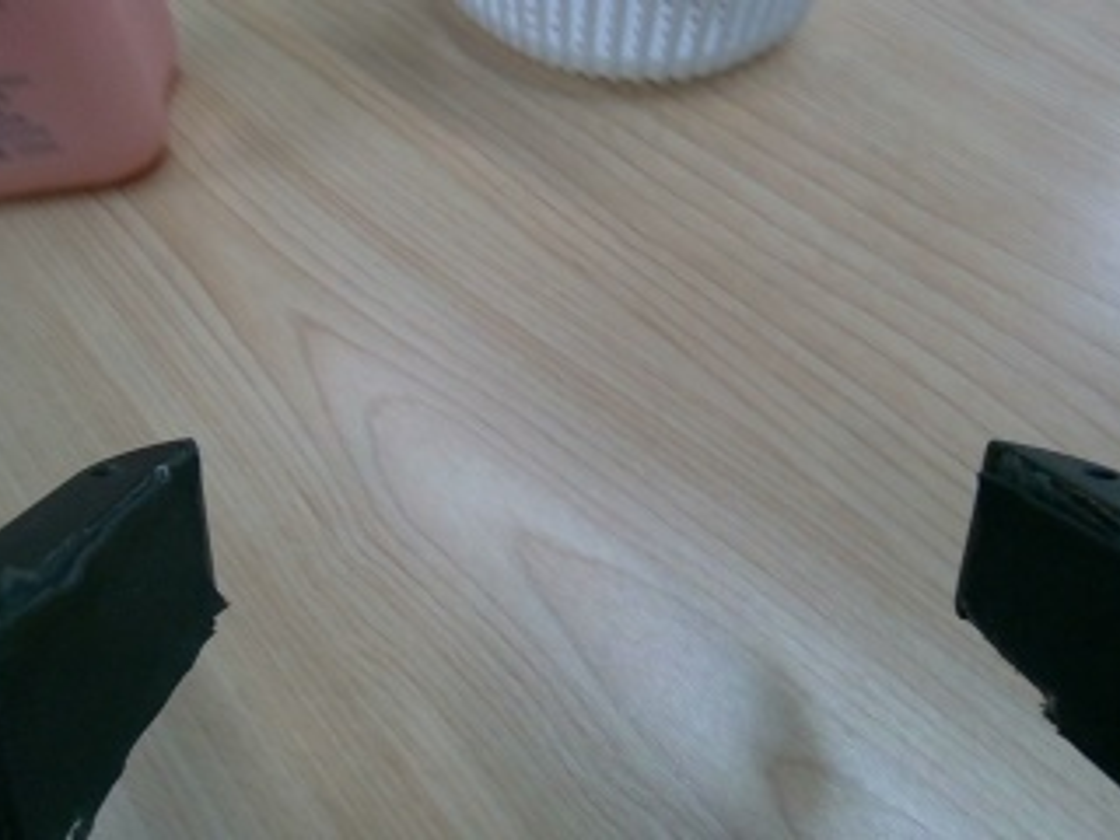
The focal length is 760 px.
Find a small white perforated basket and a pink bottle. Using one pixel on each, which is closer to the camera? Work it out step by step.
Small white perforated basket: pixel (614, 40), depth ≈ 20.0 cm
Pink bottle: pixel (1, 96), depth ≈ 16.9 cm
Comparison: 16.9 < 20.0
Closer to the camera: pink bottle
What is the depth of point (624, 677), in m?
0.130
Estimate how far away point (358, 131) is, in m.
0.208
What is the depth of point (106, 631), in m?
0.066
